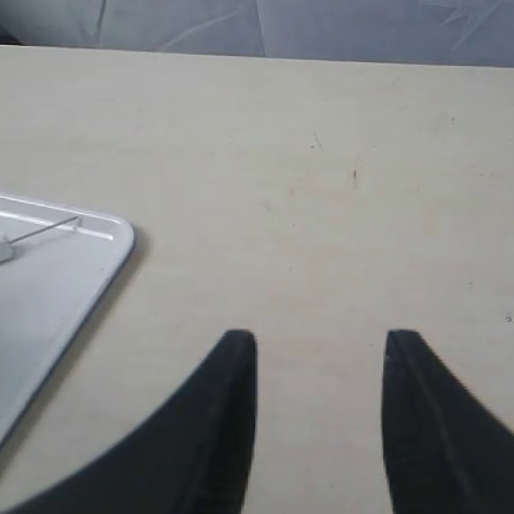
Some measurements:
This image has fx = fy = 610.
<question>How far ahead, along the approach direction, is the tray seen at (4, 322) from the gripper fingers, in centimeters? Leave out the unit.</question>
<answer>28.6</answer>
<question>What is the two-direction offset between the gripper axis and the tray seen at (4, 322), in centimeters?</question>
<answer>left by 22.4; down by 15.7</answer>
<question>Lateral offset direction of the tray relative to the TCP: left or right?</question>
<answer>left</answer>
